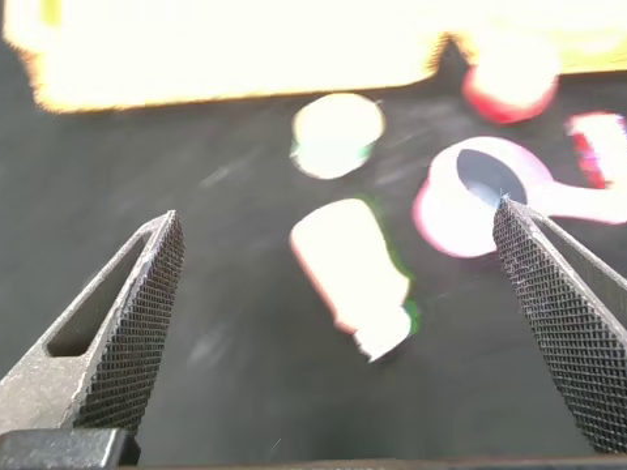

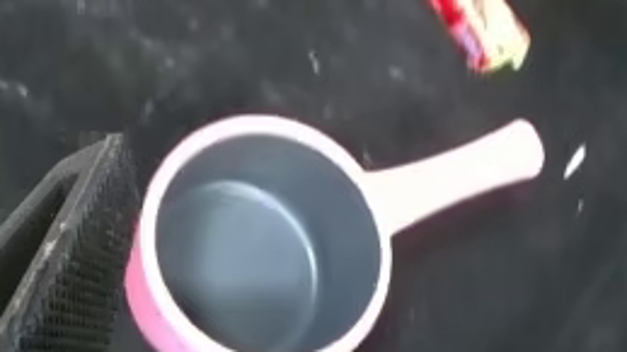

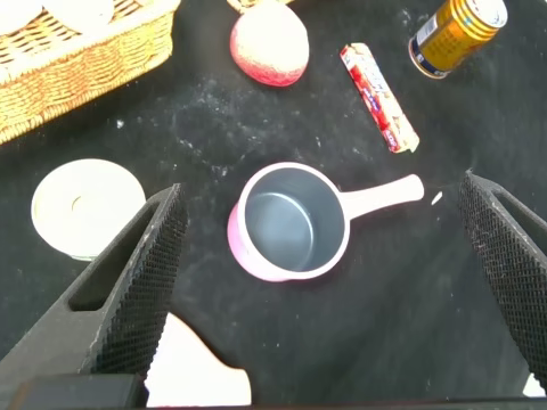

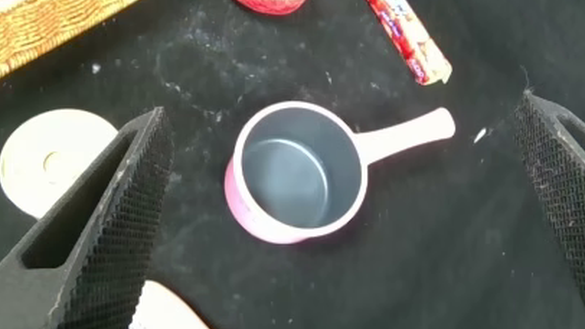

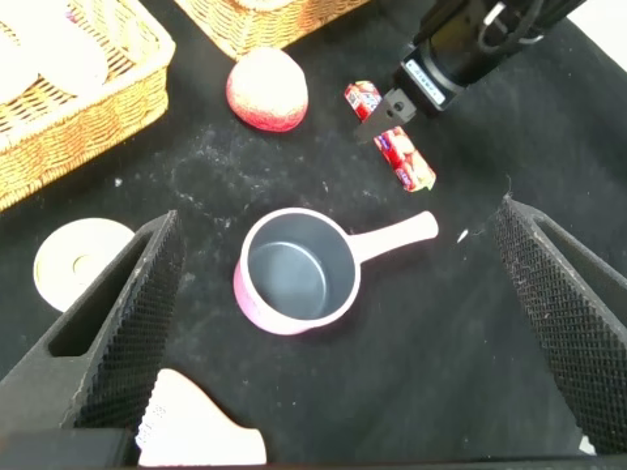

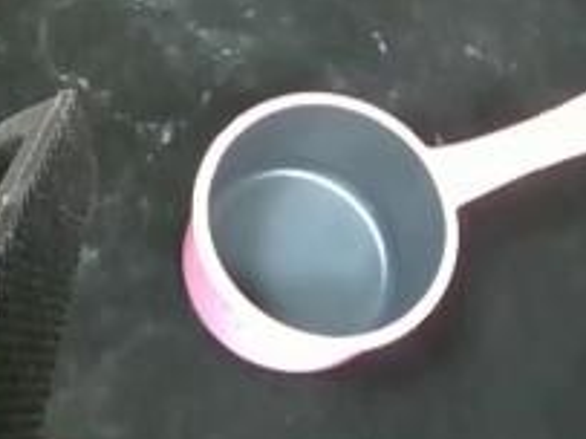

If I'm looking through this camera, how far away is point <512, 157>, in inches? About 12.7 in.
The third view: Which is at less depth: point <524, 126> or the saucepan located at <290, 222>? The saucepan located at <290, 222>.
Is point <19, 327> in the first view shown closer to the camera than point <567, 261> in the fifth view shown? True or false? False.
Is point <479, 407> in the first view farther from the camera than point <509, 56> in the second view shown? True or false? False.
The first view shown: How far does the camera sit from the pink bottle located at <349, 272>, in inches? About 12.0 in.
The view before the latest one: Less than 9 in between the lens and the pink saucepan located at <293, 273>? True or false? False.
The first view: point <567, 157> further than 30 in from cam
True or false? False.
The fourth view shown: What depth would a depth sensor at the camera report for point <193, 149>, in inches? About 13.0 in.
